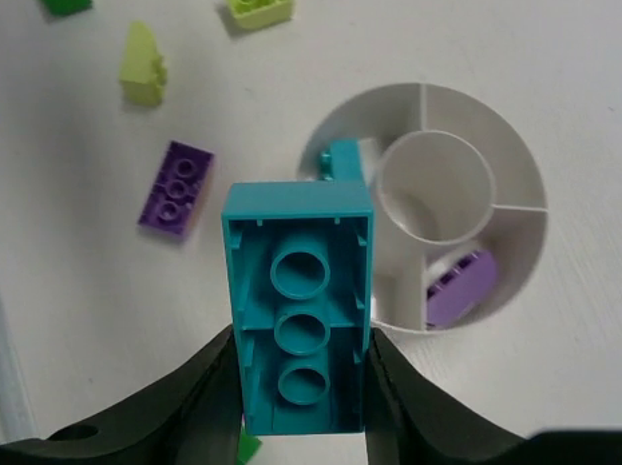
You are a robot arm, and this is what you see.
End to end, the cyan lego at (300, 309) spans about 0.064 m.
Checking the cyan lego at (300, 309) against the purple lego at (462, 286), the one with less depth is the cyan lego.
The cyan lego at (300, 309) measures 0.031 m across.
